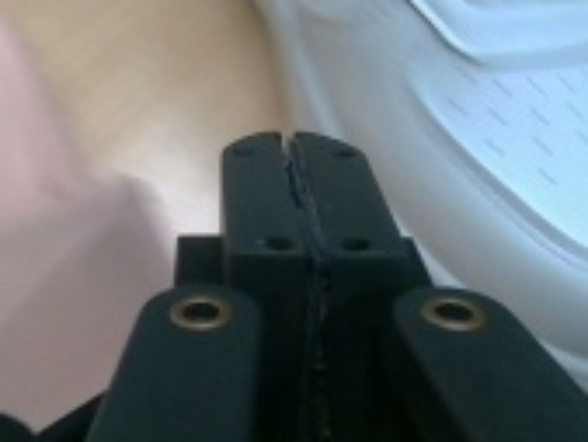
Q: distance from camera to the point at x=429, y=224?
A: 18.1 cm
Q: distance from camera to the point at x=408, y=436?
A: 7.8 cm
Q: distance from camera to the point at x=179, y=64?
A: 24.2 cm
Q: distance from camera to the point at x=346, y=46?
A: 19.3 cm
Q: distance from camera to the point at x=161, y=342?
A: 7.3 cm
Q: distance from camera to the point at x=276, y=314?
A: 8.5 cm
